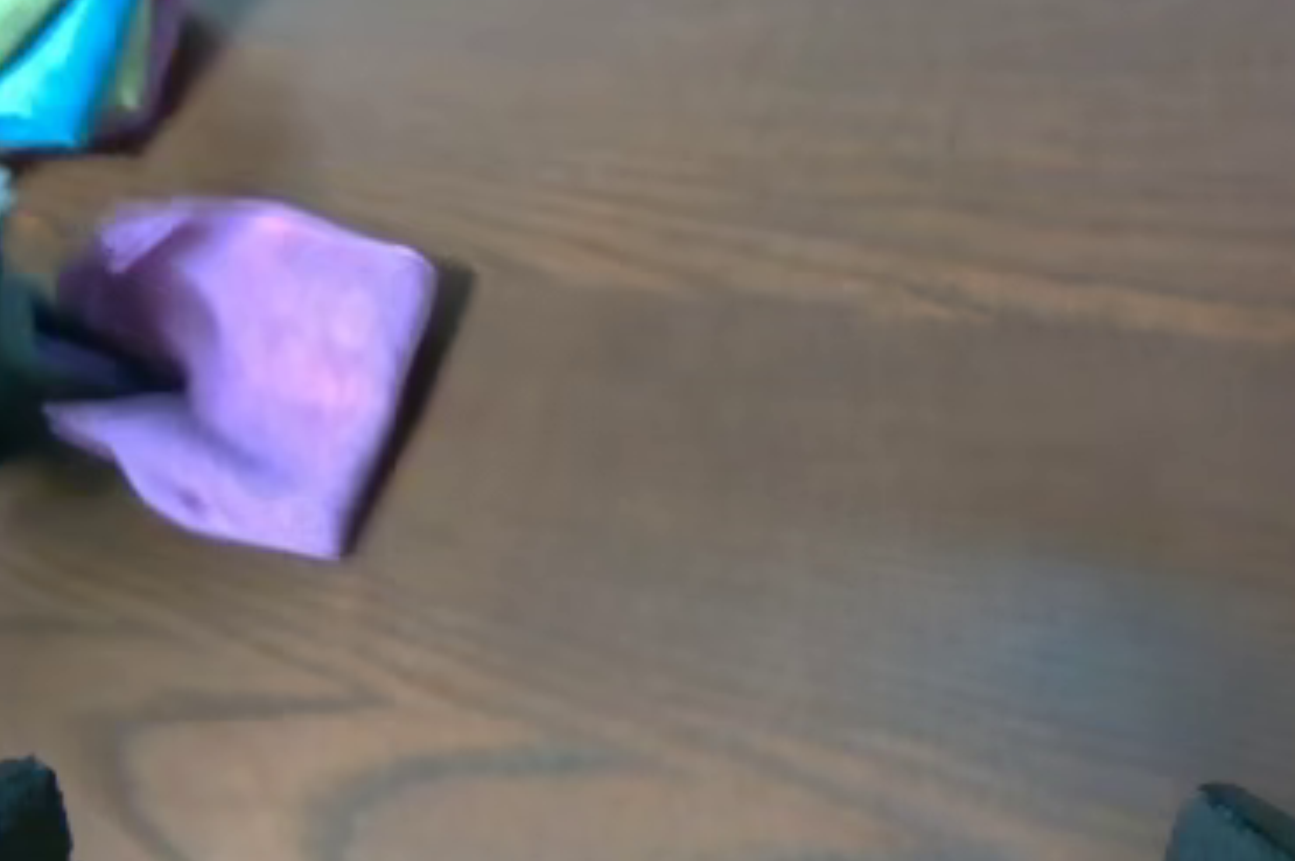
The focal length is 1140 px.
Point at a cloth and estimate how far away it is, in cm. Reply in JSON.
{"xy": [243, 292], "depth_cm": 43.9}
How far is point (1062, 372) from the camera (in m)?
0.377
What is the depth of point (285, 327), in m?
0.432
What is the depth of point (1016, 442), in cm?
36.7
